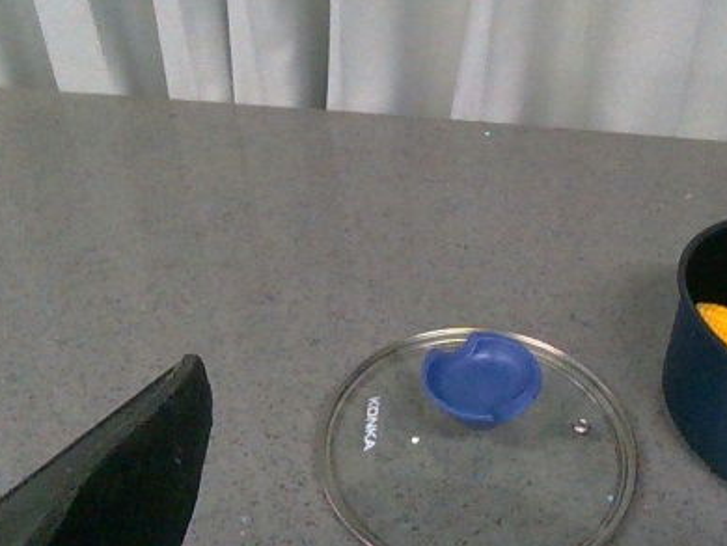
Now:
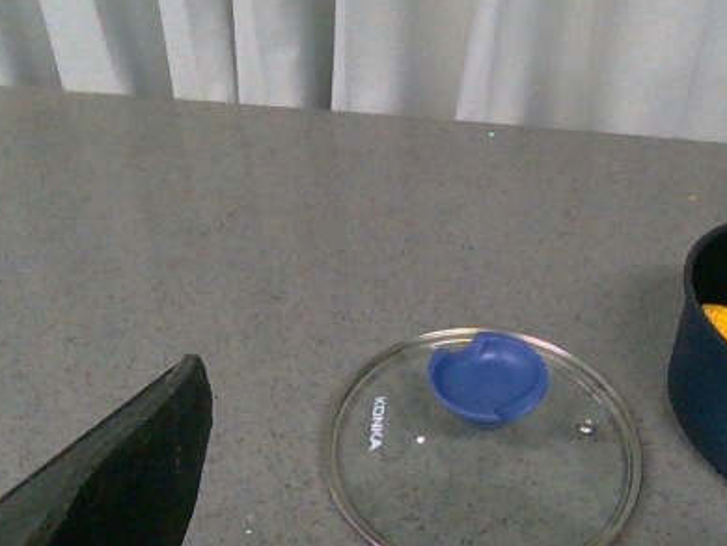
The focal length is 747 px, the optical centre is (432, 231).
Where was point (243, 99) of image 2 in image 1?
[238, 99]
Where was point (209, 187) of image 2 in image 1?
[204, 187]
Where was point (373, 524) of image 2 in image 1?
[367, 525]
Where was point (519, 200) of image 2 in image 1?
[514, 199]
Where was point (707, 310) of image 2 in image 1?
[701, 308]
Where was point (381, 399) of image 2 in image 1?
[375, 400]
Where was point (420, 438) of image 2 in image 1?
[414, 438]
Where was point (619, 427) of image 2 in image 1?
[614, 426]
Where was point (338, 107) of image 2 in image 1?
[333, 106]
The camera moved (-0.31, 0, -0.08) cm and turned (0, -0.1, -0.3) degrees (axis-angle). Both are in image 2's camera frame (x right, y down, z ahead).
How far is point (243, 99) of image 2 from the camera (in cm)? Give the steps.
Match in image 1: (238, 99)
Lens distortion: small
With the camera's turn undone = (238, 99) rotated by (0, 0.1, 0.3) degrees = (240, 98)
Disparity in x = 240 - 243 = -3 px, too small to triangulate
Depth by eye ≈ 77.5 cm
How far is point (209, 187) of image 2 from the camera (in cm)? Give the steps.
Match in image 1: (204, 187)
Lens distortion: small
With the camera's turn undone = (204, 187) rotated by (0, 0.1, 0.3) degrees = (206, 186)
Disparity in x = 206 - 209 = -3 px, too small to triangulate
Depth by eye ≈ 64.4 cm
